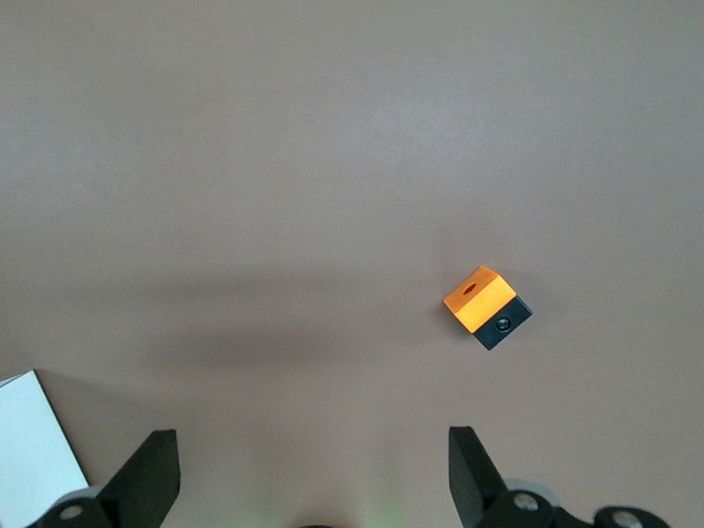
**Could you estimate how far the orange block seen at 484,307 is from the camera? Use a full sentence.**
The distance from the camera to the orange block seen at 484,307 is 55.3 centimeters.

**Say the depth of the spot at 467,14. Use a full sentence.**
Relative to the camera, the spot at 467,14 sits at a depth of 56.9 centimeters.

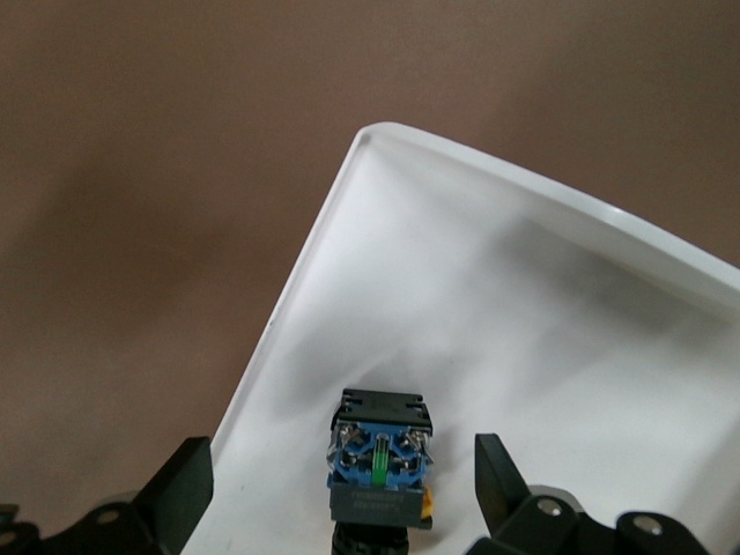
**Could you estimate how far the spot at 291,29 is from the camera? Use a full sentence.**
The distance from the camera to the spot at 291,29 is 35.1 centimeters.

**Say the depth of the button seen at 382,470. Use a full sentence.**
Relative to the camera, the button seen at 382,470 sits at a depth of 15.6 centimeters.

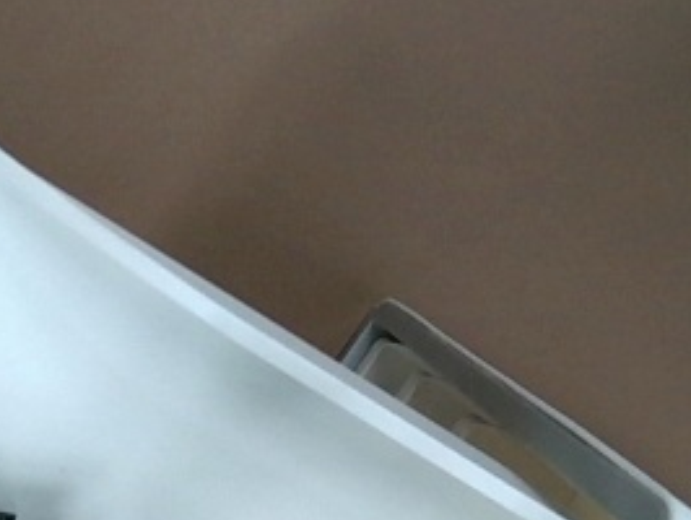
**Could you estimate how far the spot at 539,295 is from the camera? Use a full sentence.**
The distance from the camera to the spot at 539,295 is 51.0 centimeters.

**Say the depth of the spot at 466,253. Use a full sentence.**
Relative to the camera, the spot at 466,253 sits at a depth of 50.0 centimeters.

